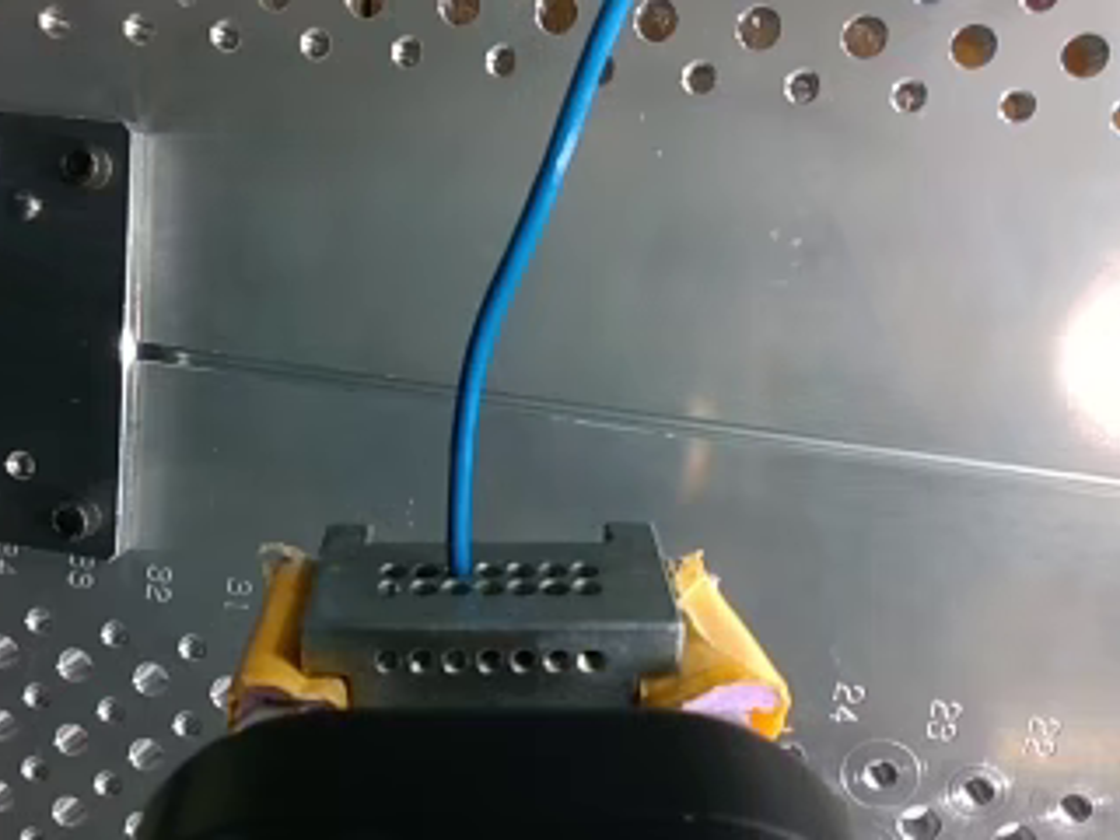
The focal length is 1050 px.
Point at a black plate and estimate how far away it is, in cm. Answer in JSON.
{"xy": [26, 334], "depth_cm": 24.3}
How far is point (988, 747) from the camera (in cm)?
22.6
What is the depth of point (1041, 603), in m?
0.22
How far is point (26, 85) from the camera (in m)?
0.24
